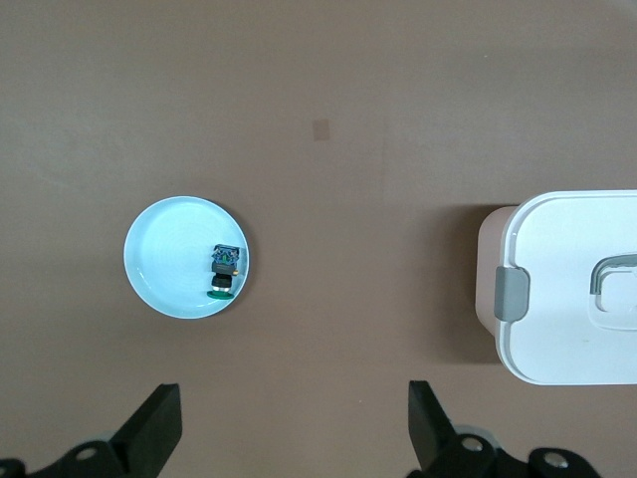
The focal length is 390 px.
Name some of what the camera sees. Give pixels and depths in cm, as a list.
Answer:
- green cap [225, 270]: 56.1 cm
- white box [566, 288]: 44.4 cm
- light blue plate [168, 288]: 58.7 cm

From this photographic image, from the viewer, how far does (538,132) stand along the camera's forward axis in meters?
0.57

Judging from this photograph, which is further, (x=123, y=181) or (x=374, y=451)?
(x=374, y=451)

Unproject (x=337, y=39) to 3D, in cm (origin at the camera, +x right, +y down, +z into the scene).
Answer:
(2.3, -29.2, 54.9)

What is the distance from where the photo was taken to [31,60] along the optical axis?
0.54m

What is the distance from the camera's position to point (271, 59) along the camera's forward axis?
1.807 ft

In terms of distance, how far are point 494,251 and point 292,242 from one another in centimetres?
28.1

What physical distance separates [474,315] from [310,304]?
0.851 feet

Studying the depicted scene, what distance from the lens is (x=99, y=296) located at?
0.59m

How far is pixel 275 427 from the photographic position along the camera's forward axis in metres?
0.62

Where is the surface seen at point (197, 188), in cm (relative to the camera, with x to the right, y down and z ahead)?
(-18.4, -8.1, 57.2)

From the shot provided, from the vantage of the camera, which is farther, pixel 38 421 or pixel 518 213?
pixel 38 421

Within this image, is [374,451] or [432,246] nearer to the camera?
[432,246]

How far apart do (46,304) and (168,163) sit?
290 mm

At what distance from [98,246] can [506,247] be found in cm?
56.7

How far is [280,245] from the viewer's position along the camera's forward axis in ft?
1.92

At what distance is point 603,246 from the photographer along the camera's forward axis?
43.9 centimetres

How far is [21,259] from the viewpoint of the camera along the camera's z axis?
0.58 m
